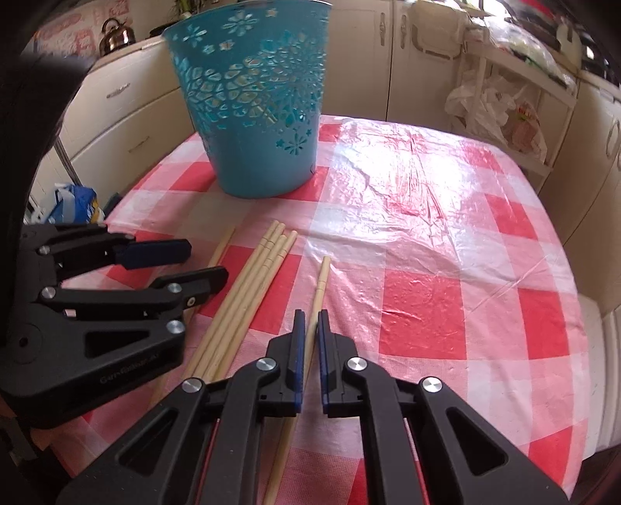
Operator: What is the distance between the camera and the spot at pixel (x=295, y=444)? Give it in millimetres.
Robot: Somewhere near 91 millimetres.
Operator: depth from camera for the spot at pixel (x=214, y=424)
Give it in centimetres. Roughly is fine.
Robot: That's 6 centimetres.
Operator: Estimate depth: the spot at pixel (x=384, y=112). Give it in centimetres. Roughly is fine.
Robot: 80 centimetres or so.
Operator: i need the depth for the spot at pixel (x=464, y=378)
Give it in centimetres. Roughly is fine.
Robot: 10 centimetres, roughly.
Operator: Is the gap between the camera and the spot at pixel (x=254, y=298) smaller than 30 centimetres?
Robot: Yes.
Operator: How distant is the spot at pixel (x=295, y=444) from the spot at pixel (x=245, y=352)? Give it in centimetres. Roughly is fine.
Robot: Roughly 6 centimetres in a straight line.
